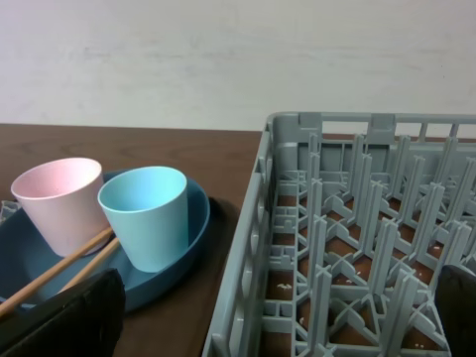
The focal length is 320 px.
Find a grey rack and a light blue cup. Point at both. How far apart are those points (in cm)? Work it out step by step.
Grey rack: pixel (349, 267), depth ≈ 29.6 cm
Light blue cup: pixel (142, 197), depth ≈ 31.6 cm
Gap in the image plane ≈ 20.9 cm
Depth gap = 31.6 - 29.6 = 2.0 cm
Total distance = √(gap in the image plane² + depth gap²) = √(20.9² + 2.0²) = 21.0 cm
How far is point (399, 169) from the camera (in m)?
0.34
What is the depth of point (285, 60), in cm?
55.1
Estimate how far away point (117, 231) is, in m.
0.28
